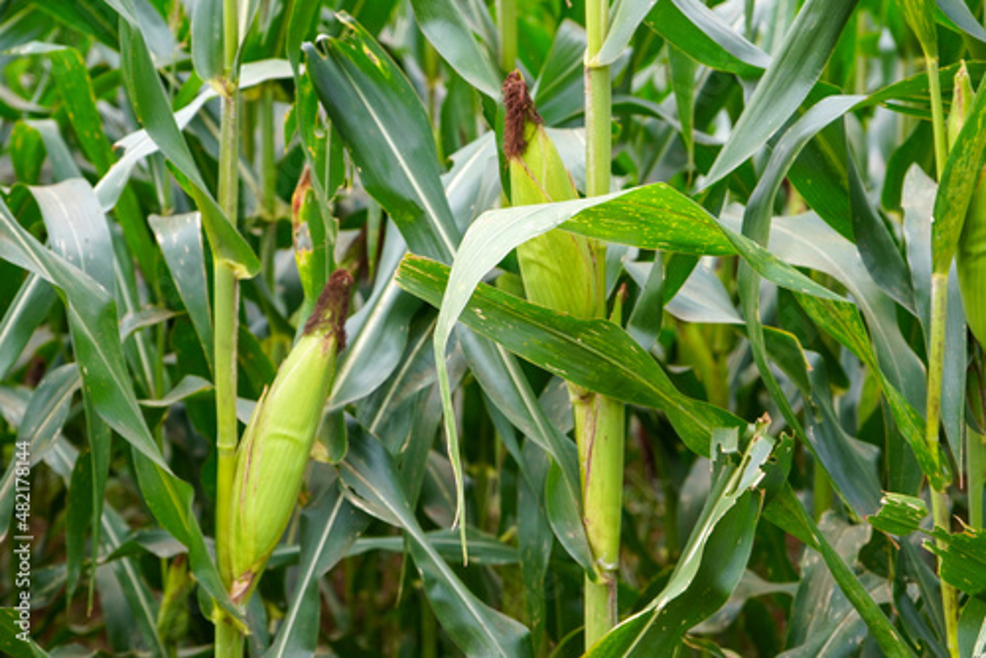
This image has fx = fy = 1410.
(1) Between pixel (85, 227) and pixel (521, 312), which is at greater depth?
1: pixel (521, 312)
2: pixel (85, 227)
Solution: 2
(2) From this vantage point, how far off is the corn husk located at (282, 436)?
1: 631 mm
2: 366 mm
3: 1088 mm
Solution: 3
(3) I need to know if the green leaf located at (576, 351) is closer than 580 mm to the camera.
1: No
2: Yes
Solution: 1
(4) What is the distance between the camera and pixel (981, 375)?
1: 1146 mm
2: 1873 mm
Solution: 1
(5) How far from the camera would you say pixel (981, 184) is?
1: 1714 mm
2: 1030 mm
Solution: 2
